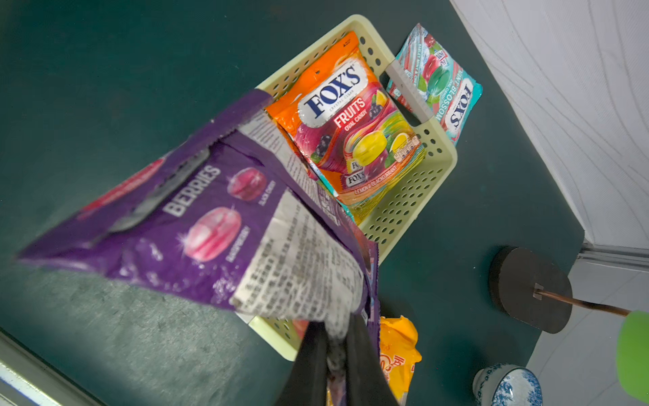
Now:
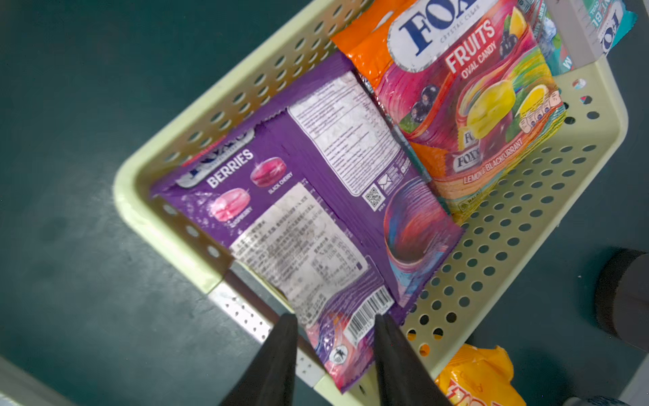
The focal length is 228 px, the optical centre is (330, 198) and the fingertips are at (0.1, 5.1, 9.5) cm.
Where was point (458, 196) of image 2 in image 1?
[353, 202]
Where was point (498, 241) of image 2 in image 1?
[384, 233]
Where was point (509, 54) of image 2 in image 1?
[376, 116]
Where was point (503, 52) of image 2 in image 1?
[372, 115]
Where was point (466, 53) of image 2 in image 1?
[347, 116]
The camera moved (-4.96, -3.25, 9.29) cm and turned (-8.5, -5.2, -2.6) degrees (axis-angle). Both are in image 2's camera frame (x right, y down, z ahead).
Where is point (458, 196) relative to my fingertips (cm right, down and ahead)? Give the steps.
Match in image 1: (353, 202)
Lens distortion: small
With the camera's turn undone = (353, 202) rotated by (8.5, 5.2, 2.6) degrees = (375, 169)
Disparity in x = 375 - 458 = -83 px
Pixels from centre = 375 - 330 = 45 px
Depth = (focal length * move right - pixels from centre * move ahead) / disparity = (228 * (-4.96) - 45 * 9.29) / (-83) = (-1130.88 - 418.05) / (-83) = -1548.93 / (-83) = 18.7 cm
Right of the camera = (x - centre x) * depth / focal length = (458 - 330) * 18.7 / 228 = 10.5 cm
Down from the camera = (y - centre y) * depth / focal length = (196 - 198) * 18.7 / 228 = -0.2 cm
Offset = (right, down, depth) - fingertips = (10.5, -0.2, 18.7) - (0.1, 5.1, 9.5) = (10.4, -5.3, 9.2) cm
Between the fingers? no
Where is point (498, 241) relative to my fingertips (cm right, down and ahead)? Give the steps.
Match in image 1: (384, 233)
Lens distortion: small
With the camera's turn undone = (384, 233) rotated by (8.5, 5.2, 2.6) degrees = (405, 202)
Disparity in x = 405 - 498 = -93 px
Pixels from centre = 405 - 330 = 75 px
Depth = (focal length * move right - pixels from centre * move ahead) / disparity = (228 * (-4.96) - 75 * 9.29) / (-93) = (-1130.88 - 696.75) / (-93) = -1827.63 / (-93) = 19.7 cm
Right of the camera ~ 14.5 cm
Down from the camera ~ 3.5 cm
Offset = (right, down, depth) - fingertips = (14.5, 3.5, 19.7) - (0.1, 5.1, 9.5) = (14.4, -1.6, 10.2) cm
Between the fingers? no
